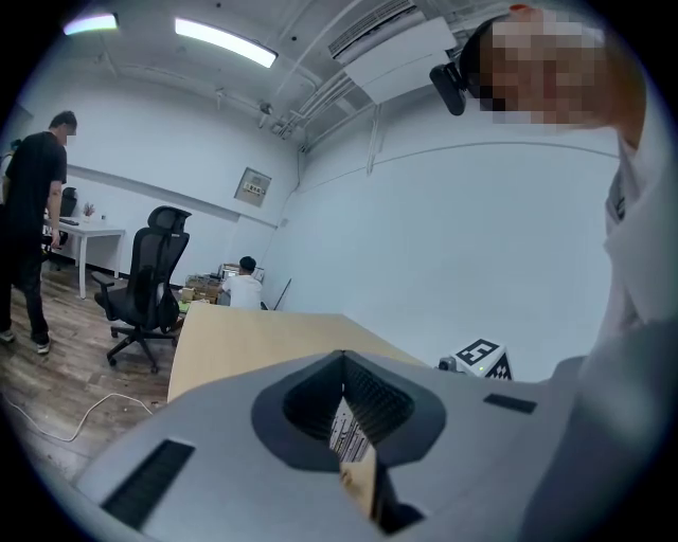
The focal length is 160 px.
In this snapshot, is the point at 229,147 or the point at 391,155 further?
the point at 229,147

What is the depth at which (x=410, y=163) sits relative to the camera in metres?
1.06

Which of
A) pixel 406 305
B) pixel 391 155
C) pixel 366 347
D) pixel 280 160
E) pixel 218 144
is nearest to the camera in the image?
pixel 366 347

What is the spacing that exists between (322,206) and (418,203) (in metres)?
1.18

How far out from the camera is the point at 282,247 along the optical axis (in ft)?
8.02

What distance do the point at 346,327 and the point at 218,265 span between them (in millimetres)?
2383

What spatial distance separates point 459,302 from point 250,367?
0.96 meters

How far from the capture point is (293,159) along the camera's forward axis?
8.244 ft

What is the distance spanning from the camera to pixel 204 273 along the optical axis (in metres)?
2.11

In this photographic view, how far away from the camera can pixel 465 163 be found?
761mm

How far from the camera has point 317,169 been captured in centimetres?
218.2

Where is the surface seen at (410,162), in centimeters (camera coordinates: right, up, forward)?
(56.5, 87.4, 106.7)

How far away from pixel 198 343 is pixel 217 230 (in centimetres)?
242.9

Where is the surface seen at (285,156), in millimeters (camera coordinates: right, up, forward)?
(-962, 2064, 2401)

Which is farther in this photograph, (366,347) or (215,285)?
(215,285)

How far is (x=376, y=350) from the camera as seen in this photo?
0.77 meters

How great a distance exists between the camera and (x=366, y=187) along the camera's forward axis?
1.37 metres

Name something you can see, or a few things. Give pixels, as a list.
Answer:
- small printed card (344, 433)
